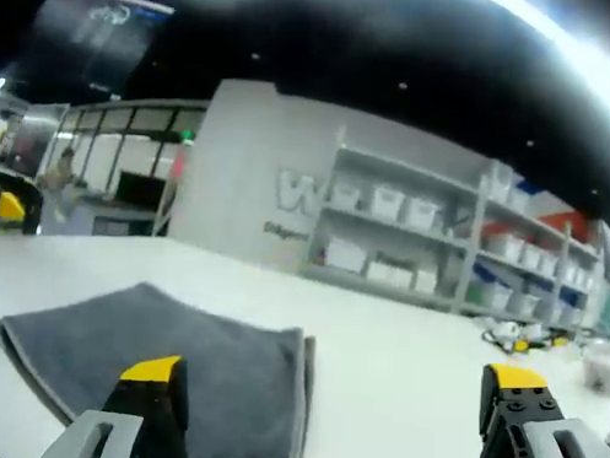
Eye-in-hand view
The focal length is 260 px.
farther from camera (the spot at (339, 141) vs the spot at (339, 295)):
The spot at (339, 141).
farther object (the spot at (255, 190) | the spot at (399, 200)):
The spot at (255, 190).
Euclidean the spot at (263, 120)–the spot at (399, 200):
6.0 feet.
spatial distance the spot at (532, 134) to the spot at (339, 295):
9.6 feet.
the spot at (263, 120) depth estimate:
9.5 feet.
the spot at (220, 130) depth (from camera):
9.4 feet.
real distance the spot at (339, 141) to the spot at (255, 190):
3.7 feet.
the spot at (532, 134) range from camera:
6.4 feet.
